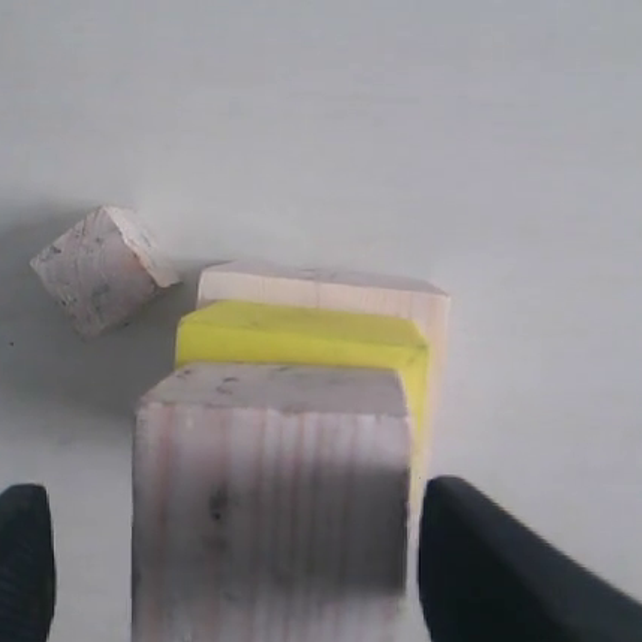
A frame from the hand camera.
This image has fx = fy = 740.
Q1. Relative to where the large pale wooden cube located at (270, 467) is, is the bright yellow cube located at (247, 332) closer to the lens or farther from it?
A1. farther

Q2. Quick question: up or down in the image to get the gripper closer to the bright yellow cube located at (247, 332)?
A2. up

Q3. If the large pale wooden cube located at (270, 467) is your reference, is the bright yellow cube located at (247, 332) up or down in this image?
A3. up

